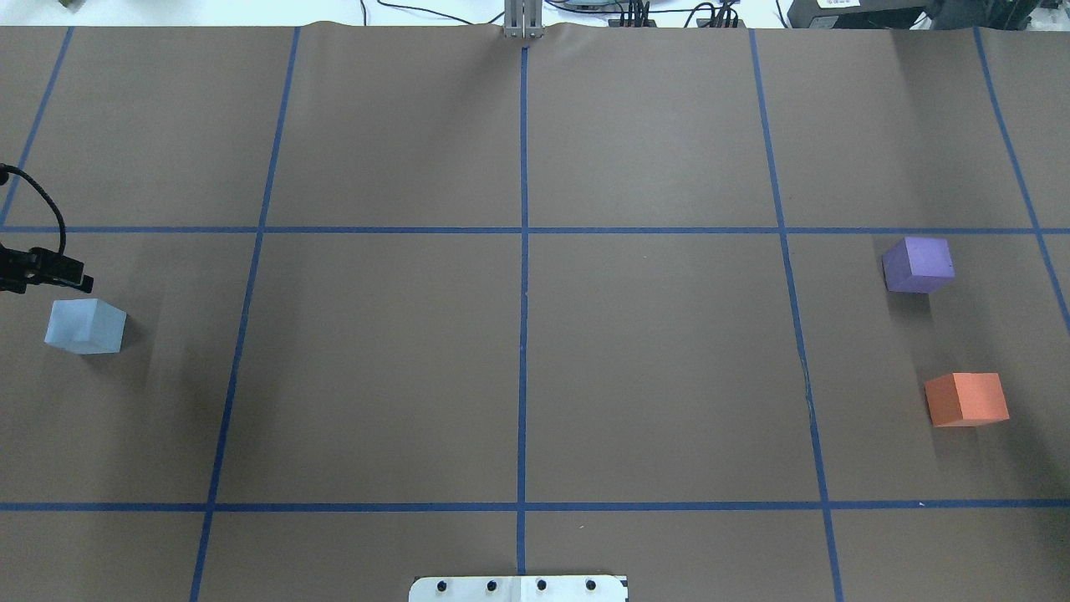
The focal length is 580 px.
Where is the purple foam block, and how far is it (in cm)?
(914, 264), 82.2 cm
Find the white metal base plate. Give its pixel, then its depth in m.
(523, 589), 0.710 m
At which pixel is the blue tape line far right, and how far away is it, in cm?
(1046, 257), 89.4 cm
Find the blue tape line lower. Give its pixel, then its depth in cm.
(3, 506), 74.3 cm
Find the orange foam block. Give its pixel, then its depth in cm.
(955, 400), 75.5 cm
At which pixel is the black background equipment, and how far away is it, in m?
(943, 15), 1.143 m
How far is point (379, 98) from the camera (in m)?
0.98
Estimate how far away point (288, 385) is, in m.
0.81
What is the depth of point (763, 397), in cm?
81.7
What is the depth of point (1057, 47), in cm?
103.4
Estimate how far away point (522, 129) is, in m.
0.97
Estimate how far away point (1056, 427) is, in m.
0.80
